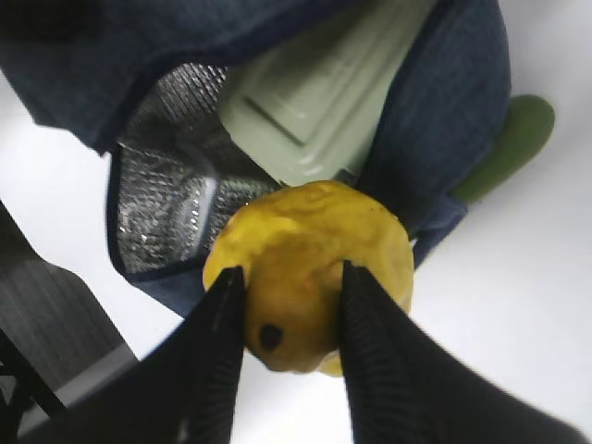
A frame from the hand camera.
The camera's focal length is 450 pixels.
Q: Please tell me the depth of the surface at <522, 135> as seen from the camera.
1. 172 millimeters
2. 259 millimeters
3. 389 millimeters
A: 2.
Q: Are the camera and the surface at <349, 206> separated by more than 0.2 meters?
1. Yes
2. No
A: 2.
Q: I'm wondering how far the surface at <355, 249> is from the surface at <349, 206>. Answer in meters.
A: 0.017 meters
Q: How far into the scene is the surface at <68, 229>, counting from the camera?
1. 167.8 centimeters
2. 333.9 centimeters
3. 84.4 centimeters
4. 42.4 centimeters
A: 4.
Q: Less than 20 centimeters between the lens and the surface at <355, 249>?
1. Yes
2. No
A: 1.
